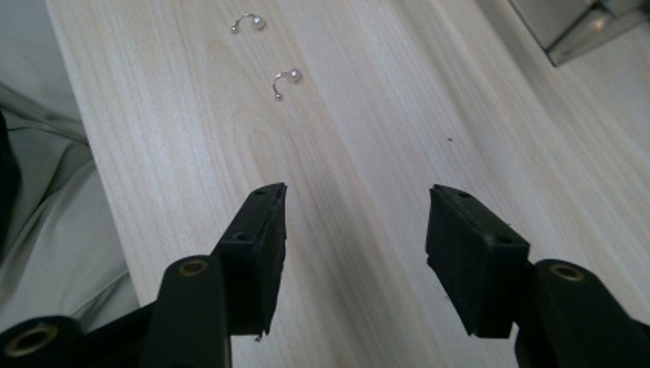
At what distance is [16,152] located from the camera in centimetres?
23.9

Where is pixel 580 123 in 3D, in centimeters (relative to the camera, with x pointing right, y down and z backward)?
(11.7, -2.8, -15.1)

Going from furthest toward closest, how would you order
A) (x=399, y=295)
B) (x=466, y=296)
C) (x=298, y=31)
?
(x=298, y=31) → (x=399, y=295) → (x=466, y=296)

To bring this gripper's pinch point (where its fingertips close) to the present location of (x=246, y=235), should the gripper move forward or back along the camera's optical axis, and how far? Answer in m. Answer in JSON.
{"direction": "back", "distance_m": 0.039}

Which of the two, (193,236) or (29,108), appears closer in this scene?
(193,236)

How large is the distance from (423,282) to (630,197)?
99 millimetres

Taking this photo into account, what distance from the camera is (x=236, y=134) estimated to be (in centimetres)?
15.1

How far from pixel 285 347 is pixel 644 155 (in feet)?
0.58

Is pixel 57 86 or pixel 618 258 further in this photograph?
pixel 57 86

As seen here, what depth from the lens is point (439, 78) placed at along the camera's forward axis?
6.14 inches

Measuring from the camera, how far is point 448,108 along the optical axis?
0.15 meters

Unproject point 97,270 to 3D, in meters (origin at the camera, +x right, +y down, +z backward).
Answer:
(-0.147, 0.056, -0.215)

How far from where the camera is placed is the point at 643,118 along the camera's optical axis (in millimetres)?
152

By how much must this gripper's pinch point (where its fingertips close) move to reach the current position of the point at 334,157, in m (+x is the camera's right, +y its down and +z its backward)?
(-0.004, -0.018, -0.036)

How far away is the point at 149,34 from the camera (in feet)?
0.53

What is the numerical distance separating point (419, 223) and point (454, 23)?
9.9 cm

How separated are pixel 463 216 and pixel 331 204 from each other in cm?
7.3

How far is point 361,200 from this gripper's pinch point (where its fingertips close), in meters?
0.03

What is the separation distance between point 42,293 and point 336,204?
0.21m

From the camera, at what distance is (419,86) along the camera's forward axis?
155 mm

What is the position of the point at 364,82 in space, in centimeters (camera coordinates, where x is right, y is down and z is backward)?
(1.9, -4.8, -15.6)

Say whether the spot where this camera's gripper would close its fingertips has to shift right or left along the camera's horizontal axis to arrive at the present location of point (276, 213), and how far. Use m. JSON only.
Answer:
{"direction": "left", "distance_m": 0.021}

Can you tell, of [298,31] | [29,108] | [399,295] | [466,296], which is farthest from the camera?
[29,108]

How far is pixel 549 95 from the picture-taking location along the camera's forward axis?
15.4 centimetres

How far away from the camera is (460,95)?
154 mm

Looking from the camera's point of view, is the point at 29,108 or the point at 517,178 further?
the point at 29,108

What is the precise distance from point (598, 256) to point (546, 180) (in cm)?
3.8
